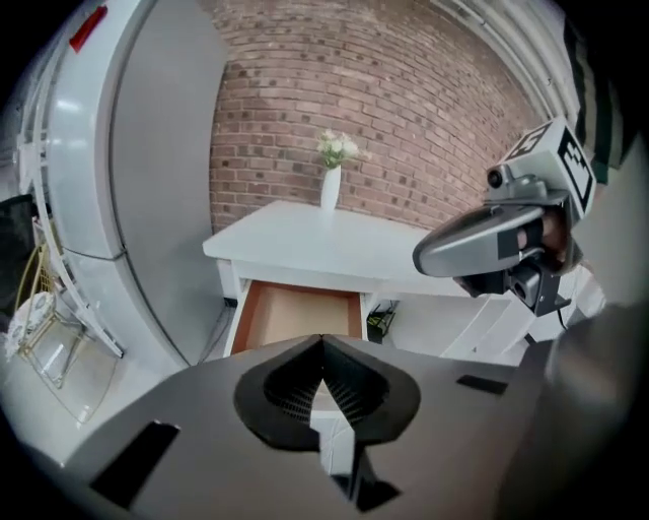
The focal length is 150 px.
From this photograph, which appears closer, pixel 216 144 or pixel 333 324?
pixel 333 324

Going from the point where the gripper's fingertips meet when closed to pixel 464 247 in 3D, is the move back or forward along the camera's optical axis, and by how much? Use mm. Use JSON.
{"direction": "back", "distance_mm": 34}

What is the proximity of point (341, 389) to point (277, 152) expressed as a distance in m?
0.85

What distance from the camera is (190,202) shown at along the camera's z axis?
50.1 cm

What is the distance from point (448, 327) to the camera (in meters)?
0.60

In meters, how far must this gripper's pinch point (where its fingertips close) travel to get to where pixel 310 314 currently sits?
0.35

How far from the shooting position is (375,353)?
7.7 centimetres

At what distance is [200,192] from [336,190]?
629 mm

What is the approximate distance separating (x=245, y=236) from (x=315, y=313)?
29.2 cm

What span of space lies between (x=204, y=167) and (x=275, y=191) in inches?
14.30

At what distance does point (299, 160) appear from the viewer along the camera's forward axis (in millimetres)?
667

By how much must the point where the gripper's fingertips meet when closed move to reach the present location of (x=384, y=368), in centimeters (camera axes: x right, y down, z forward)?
(2.2, -0.1, -4.8)

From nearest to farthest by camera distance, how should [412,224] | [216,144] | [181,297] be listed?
[181,297]
[216,144]
[412,224]

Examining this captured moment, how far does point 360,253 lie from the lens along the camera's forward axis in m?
0.33

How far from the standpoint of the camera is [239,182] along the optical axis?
26.96 inches

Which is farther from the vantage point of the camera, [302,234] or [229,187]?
[229,187]

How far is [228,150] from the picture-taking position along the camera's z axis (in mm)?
601

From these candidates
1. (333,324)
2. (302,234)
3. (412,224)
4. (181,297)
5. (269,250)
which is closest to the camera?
(269,250)

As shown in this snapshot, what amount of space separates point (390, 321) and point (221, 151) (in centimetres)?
149.9

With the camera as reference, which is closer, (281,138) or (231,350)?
(231,350)

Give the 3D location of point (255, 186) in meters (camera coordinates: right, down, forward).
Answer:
(-0.343, -0.377, 0.705)

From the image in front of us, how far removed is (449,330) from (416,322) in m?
0.24

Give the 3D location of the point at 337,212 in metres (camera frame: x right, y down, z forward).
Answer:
(0.071, -0.224, 0.707)

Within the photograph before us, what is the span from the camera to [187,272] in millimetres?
540

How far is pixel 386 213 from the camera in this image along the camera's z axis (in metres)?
0.83

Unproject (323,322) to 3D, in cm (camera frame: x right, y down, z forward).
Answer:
(0.5, 18.4, 43.2)

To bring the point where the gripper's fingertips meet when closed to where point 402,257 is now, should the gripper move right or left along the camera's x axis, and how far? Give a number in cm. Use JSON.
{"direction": "right", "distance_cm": 19.1}
